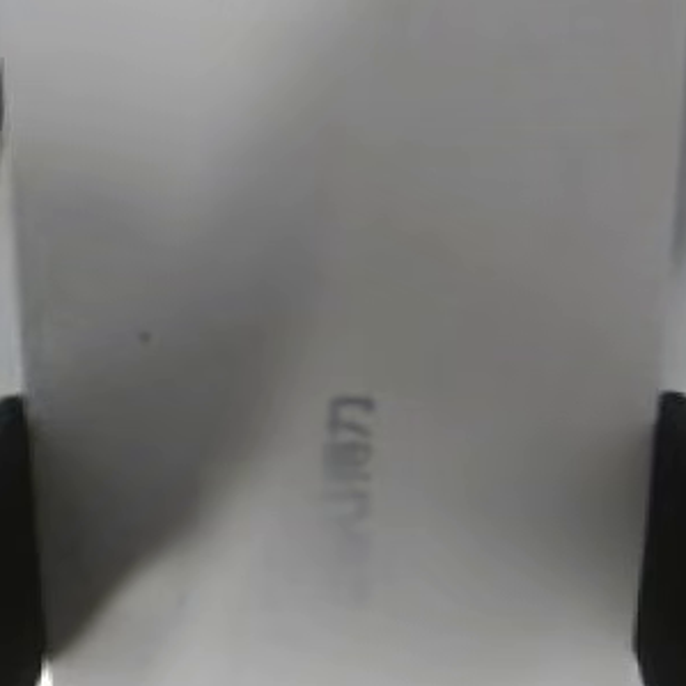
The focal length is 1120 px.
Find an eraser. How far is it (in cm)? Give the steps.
Pixel: (343, 186)
Opposite edges: (19, 299), (664, 299)
Size in the image = 664 − 19 = 645 px
Actual size ≈ 6.0 cm
Distance = focal length × actual size / size in the image = 1120 × 6.0 / 645 = 10.4 cm
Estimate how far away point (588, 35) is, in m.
0.099
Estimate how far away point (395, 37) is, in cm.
9.9
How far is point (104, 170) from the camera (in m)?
0.101
